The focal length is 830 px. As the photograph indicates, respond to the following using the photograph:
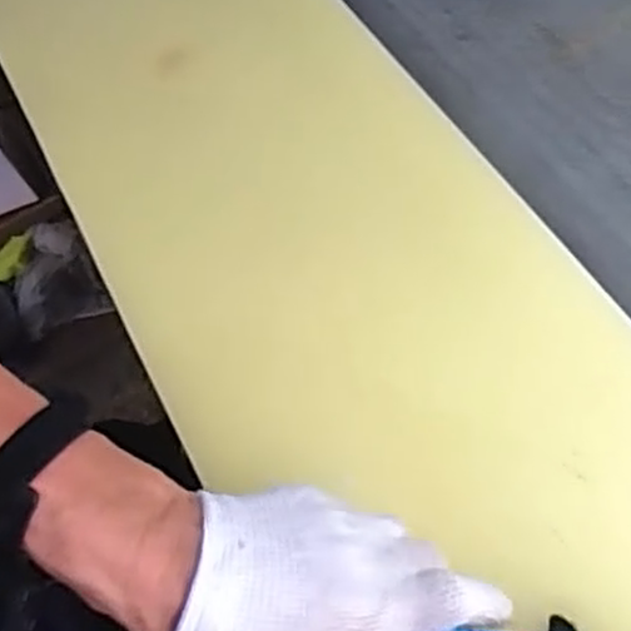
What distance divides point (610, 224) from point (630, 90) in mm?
128

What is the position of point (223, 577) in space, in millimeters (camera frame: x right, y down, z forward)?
(-36, 100, 358)

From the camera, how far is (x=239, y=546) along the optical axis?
0.373 meters

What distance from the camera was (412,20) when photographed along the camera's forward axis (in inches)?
27.08

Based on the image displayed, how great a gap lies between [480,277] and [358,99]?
0.158 m

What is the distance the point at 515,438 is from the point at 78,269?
2.825 ft

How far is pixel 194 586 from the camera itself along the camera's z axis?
35.5cm

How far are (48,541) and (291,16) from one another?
1.370ft

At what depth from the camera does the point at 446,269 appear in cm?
54.7

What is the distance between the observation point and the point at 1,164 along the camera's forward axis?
2.921ft

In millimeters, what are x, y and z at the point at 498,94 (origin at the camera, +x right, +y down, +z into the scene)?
(151, -182, 658)

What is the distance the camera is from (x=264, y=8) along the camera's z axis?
0.620 m

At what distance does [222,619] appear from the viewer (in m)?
0.357

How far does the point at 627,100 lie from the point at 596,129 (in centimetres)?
4.0

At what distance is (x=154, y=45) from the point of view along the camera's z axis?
662 millimetres

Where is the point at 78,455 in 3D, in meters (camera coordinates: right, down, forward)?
(-0.100, 0.055, 0.370)

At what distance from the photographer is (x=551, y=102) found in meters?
0.645
